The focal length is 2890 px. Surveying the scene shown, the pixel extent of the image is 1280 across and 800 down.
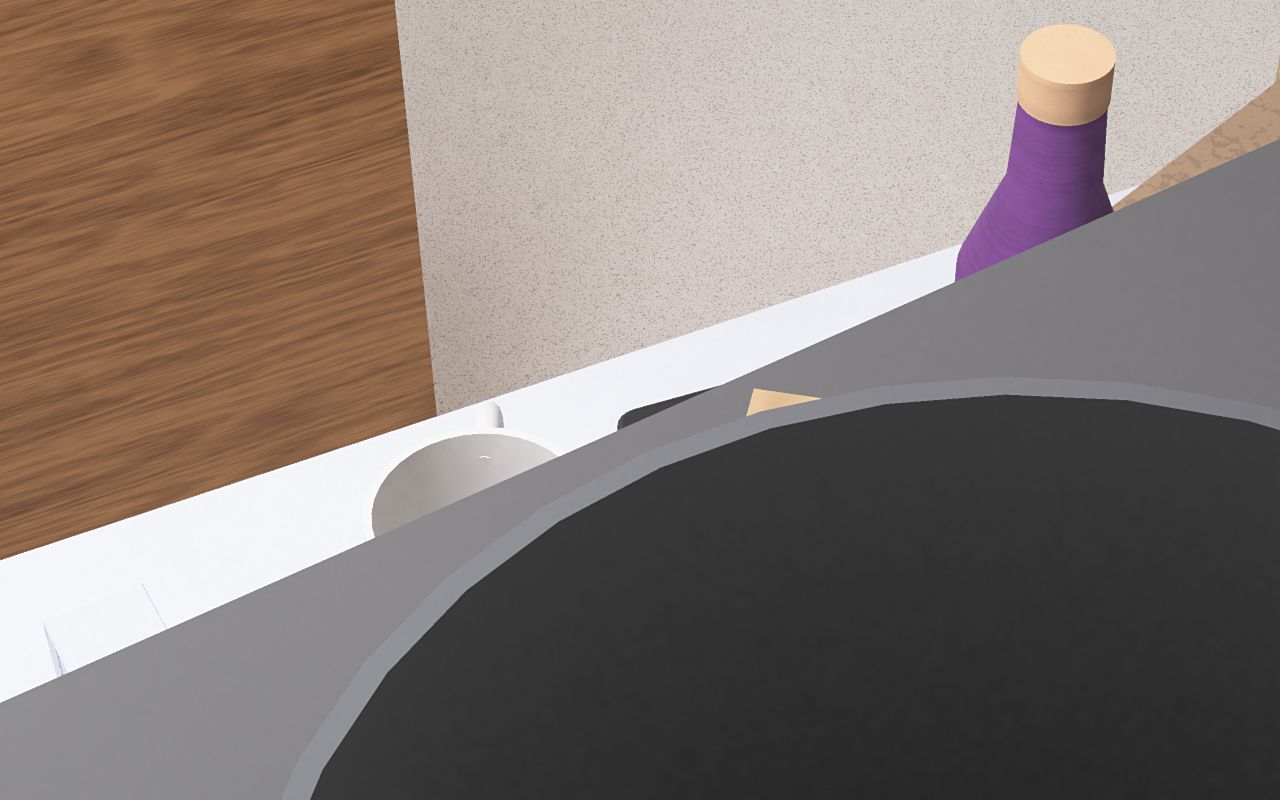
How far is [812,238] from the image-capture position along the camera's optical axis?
240.6 cm

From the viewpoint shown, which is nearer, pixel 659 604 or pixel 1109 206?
pixel 659 604

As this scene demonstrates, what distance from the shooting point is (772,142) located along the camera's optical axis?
2493 mm

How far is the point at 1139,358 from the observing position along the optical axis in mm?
480

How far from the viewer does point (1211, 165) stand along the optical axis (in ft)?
3.544

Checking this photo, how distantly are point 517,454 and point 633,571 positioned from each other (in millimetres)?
670

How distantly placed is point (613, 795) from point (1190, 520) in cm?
8.1

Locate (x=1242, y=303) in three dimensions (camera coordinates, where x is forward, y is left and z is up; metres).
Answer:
(0.489, -0.102, 0.016)

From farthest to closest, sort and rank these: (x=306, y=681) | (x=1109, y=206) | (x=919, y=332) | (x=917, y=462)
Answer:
(x=1109, y=206) → (x=919, y=332) → (x=306, y=681) → (x=917, y=462)

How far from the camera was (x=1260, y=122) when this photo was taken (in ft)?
3.599

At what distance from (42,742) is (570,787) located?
0.343 feet

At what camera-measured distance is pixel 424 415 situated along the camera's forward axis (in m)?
1.924

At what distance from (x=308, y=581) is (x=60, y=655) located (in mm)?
565

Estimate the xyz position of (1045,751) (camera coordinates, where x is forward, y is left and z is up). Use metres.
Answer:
(0.387, -0.054, -0.047)

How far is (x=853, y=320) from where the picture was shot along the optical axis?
1.161 meters

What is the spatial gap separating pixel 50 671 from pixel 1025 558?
0.733m

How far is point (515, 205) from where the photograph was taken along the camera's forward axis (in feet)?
8.013

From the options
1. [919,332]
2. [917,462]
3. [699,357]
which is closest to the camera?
[917,462]

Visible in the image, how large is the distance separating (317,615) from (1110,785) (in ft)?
0.418

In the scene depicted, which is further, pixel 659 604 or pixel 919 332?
pixel 919 332

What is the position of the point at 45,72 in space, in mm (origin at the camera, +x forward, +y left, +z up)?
(1611, 332, 183)

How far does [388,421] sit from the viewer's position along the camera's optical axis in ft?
6.276

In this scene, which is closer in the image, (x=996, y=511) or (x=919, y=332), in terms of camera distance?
(x=996, y=511)
